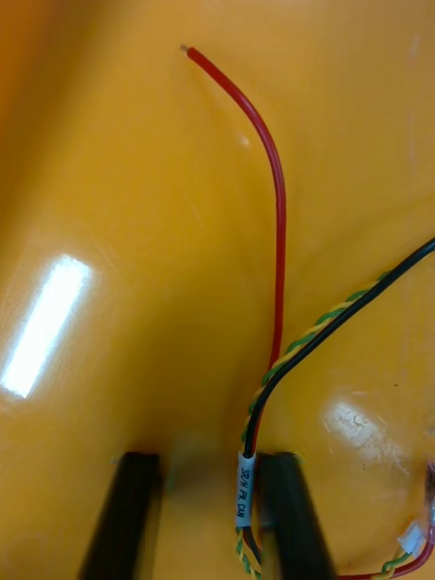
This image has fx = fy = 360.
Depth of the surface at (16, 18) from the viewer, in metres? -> Looks like 0.067 m.
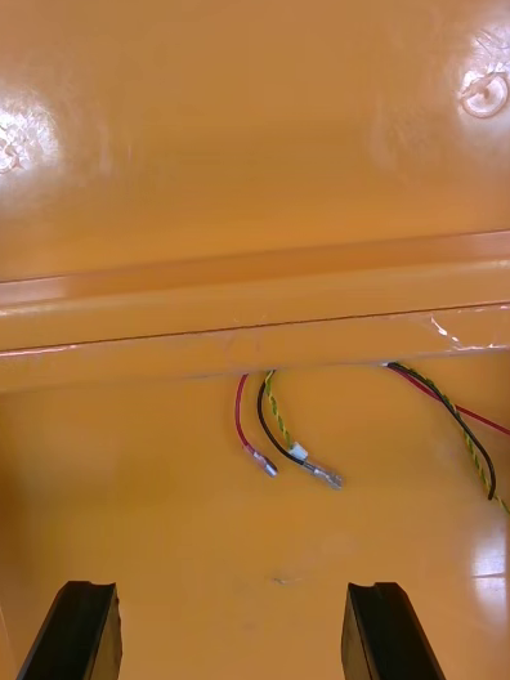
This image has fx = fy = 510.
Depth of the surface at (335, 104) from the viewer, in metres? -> Looks like 0.214 m.
